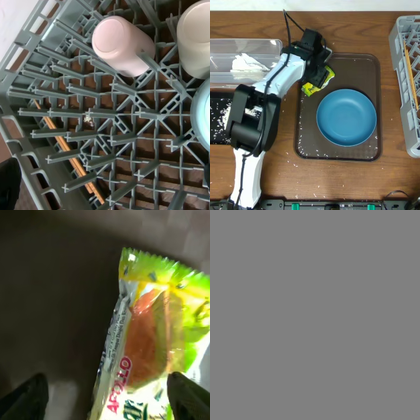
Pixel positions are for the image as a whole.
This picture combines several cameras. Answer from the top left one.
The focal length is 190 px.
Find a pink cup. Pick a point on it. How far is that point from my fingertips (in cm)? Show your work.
Where the fingertips would meet: pixel (109, 173), depth ~ 9.5 cm
Pink cup: pixel (121, 43), depth ~ 23.5 cm
Ahead = object depth - fingertip depth = 23.5 - 9.5 = 14.0 cm
Right of the fingertips ~ 1.4 cm
Down from the fingertips ~ -11.0 cm
Distance = sqrt(ahead**2 + right**2 + down**2) = sqrt(14.0**2 + 1.4**2 + (-11.0)**2) = 17.9 cm
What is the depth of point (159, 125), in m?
0.30
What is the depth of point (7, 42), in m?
0.46
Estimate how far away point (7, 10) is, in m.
0.41
